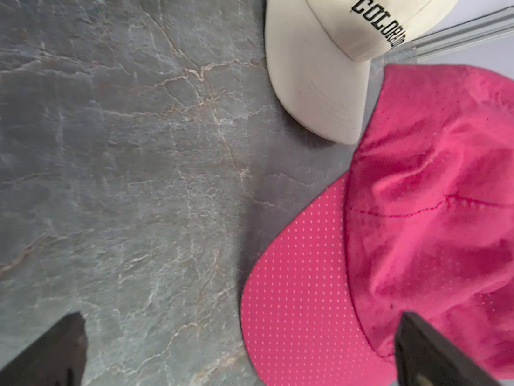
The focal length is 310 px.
Q: With a tolerance of 50 mm, is the gripper pointed at the brim at 320,369?
A: no
Q: how far forward must the claw go to be level with the brim at 320,369
A: The brim at 320,369: 50 mm.
